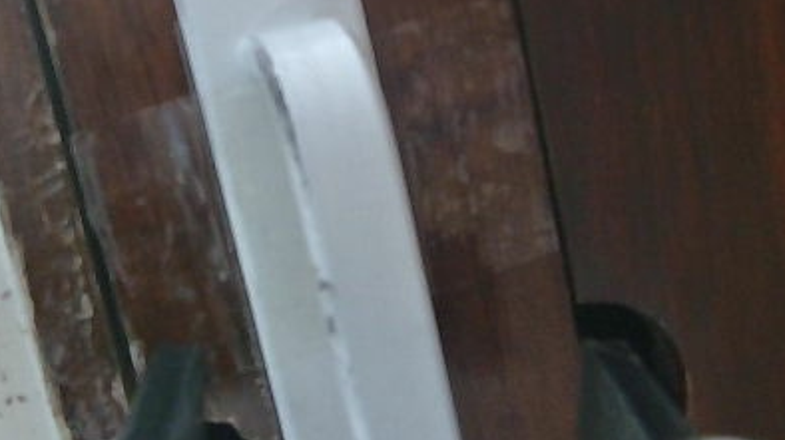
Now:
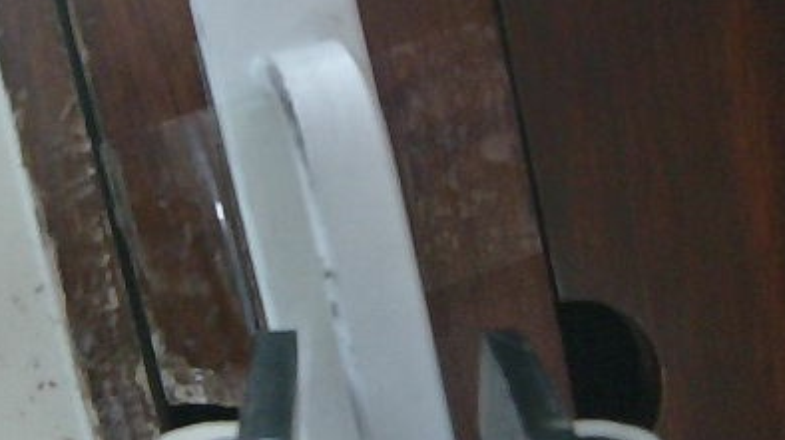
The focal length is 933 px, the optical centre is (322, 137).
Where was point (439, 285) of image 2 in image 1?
[446, 287]
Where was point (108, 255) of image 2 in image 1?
[80, 258]
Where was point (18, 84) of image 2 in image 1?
out of view
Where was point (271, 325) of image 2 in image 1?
[262, 336]
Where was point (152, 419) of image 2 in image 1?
hidden
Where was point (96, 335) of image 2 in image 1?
[68, 346]
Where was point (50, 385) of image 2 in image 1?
[19, 399]
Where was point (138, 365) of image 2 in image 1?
[115, 378]
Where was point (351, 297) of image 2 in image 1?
[350, 311]
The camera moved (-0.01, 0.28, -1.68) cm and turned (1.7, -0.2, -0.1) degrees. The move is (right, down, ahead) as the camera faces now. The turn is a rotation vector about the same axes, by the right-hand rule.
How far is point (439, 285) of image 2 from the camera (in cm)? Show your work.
Same point in image 1: (446, 287)
Lens distortion: small
Corrected for the turn = (446, 287) rotated by (-1.7, 0.2, 0.1) degrees = (450, 316)
Disparity in y = 316 − 285 = 31 px
Pixels from centre = 316 − 137 = 179 px
Depth = (focal length × move down − pixels from centre × move ahead) / disparity = (933 × 0.28 − 179 × (-1.68)) / 31 = (261.24 − (-300.72)) / 31 = 561.96 / 31 = 18.1 cm
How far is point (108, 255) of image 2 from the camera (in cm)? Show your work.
Same point in image 1: (80, 258)
Lens distortion: small
Corrected for the turn = (80, 258) rotated by (-1.7, 0.2, 0.1) degrees = (82, 286)
Disparity in y = 286 − 255 = 31 px
Pixels from centre = 286 − 137 = 149 px
Depth = (focal length × move down − pixels from centre × move ahead) / disparity = (933 × 0.28 − 149 × (-1.68)) / 31 = (261.24 − (-250.32)) / 31 = 511.56 / 31 = 16.5 cm
